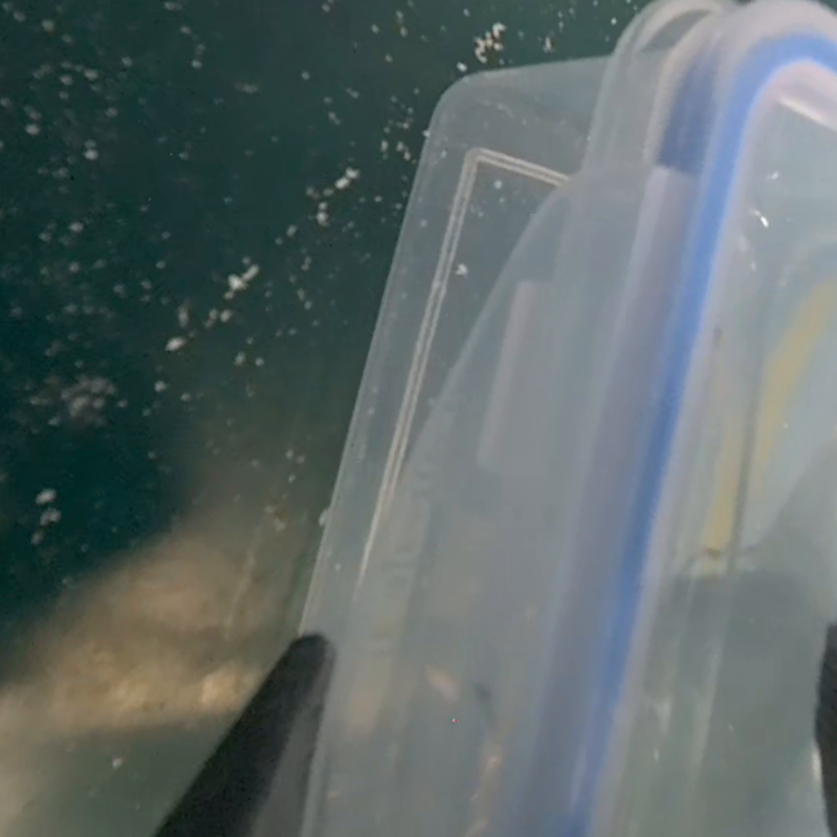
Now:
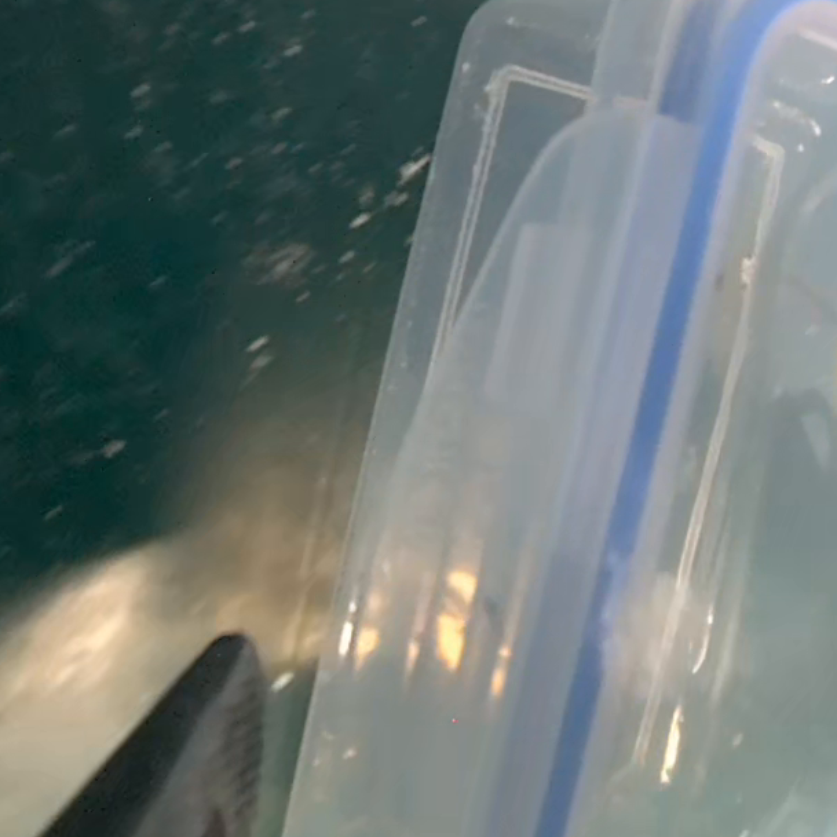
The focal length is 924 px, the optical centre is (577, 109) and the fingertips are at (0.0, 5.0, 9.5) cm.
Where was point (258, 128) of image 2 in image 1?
[45, 246]
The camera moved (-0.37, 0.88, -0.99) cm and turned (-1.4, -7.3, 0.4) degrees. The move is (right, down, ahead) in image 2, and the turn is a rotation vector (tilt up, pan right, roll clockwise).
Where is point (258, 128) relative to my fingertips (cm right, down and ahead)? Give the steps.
Same point in image 1: (45, 246)
Lens distortion: small
Corrected for the turn = (45, 246) rotated by (1.4, 7.3, -0.4) degrees = (194, 218)
Disparity in y = 218 - 128 = 90 px
Pixels from centre = 218 - 109 = 109 px
Depth = (focal length * move down - pixels from centre * move ahead) / disparity = (924 * 0.88 - 109 * (-0.99)) / 90 = (813.12 - (-107.91)) / 90 = 921.03 / 90 = 10.2 cm
Right of the camera = (x - centre x) * depth / focal length = (258 - 577) * 10.2 / 924 = -3.5 cm
Down from the camera = (y - centre y) * depth / focal length = (128 - 109) * 10.2 / 924 = 0.2 cm
From the fingertips = (right, down, depth) - fingertips = (-3.5, 0.2, 10.2) - (0.0, 5.0, 9.5) = (-3.5, -4.8, 0.7) cm
Between the fingers? no
